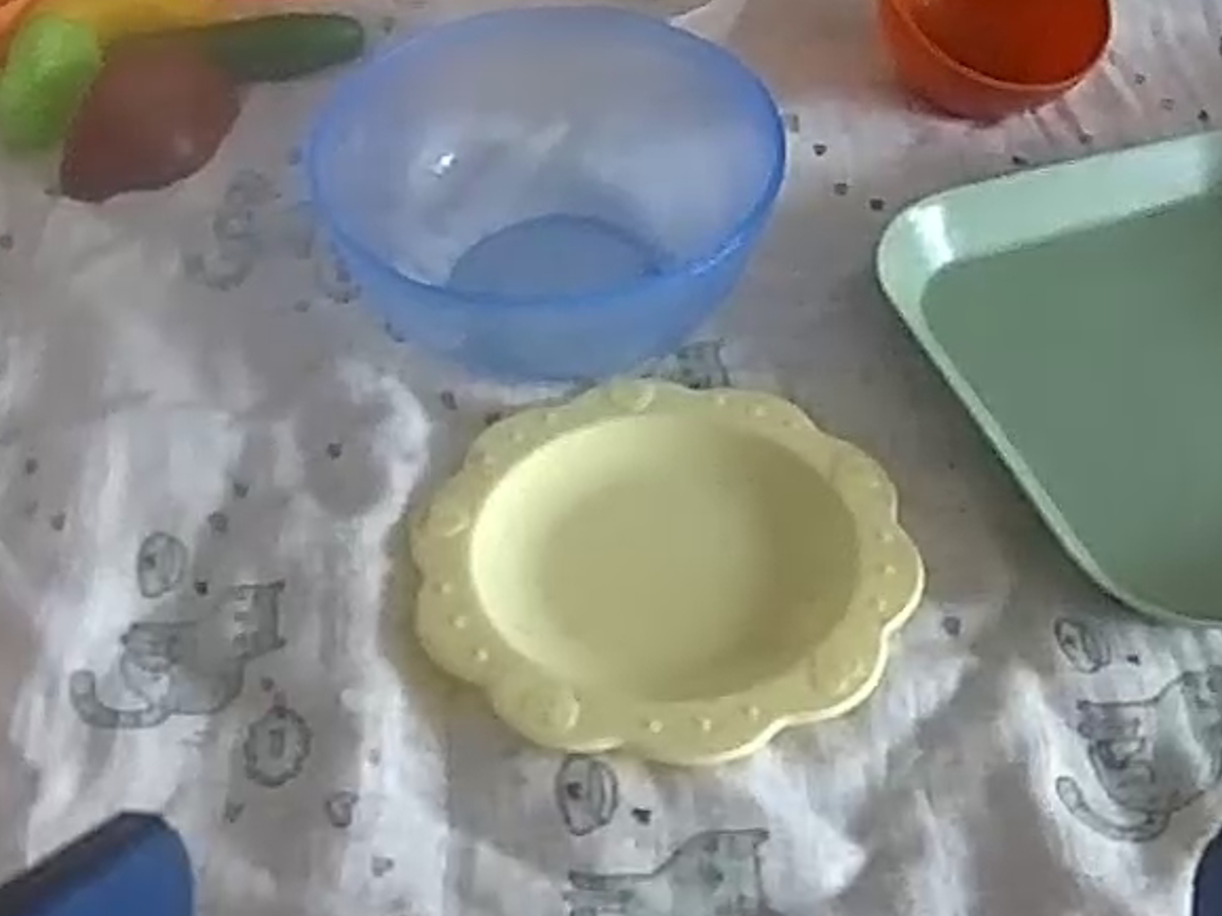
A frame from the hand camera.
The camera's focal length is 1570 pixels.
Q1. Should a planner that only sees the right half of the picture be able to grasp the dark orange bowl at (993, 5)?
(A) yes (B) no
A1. (A) yes

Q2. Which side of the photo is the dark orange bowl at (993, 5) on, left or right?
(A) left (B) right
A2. (B) right

